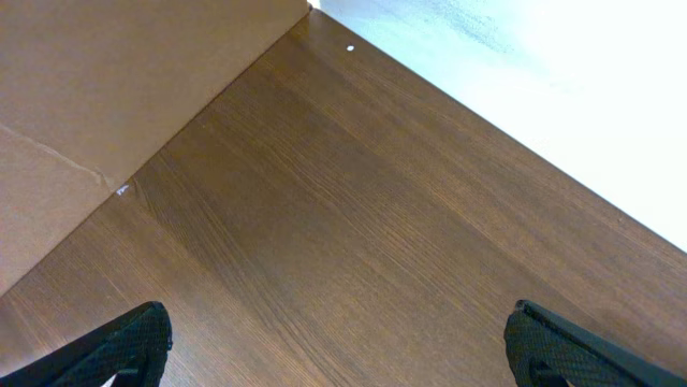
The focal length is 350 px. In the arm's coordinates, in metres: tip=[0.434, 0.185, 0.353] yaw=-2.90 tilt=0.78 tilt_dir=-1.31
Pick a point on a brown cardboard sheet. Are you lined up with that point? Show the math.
Brown cardboard sheet: at (97, 97)
Where the gripper would land, going straight down: (350, 314)
Offset right in the picture ≈ -0.291 m
Offset up in the picture ≈ 0.235 m
Picture right, in the arm's axes = (cos(yaw), sin(yaw)) = (cos(-2.90), sin(-2.90)) = (-0.971, -0.239)
Picture up, in the arm's axes = (-sin(yaw), cos(yaw)) = (0.239, -0.971)
Move = offset right × picture right + offset up × picture up = -0.291 × (-0.971, -0.239) + 0.235 × (0.239, -0.971) = (0.339, -0.159) m
Target = tip + move = (0.434, 0.185) + (0.339, -0.159) = (0.773, 0.026) m
Distance to move = √(0.339² + (-0.159)²) = 0.374 m
Lined up (within 0.02 m)? 0.374 ≥ 0.02, so no
